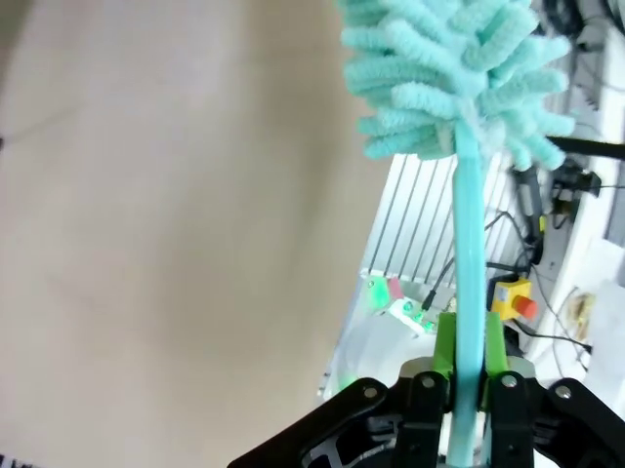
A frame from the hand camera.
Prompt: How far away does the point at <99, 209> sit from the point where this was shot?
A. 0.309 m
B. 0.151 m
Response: A. 0.309 m

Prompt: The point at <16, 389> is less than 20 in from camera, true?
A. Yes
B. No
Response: A. Yes

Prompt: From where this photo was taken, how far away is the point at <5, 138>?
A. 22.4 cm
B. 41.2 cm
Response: A. 22.4 cm

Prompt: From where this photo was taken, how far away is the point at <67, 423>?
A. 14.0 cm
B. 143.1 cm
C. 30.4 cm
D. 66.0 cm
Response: C. 30.4 cm

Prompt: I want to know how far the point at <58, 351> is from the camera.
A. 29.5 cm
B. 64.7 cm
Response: A. 29.5 cm

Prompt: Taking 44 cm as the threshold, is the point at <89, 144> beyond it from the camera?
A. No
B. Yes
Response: A. No

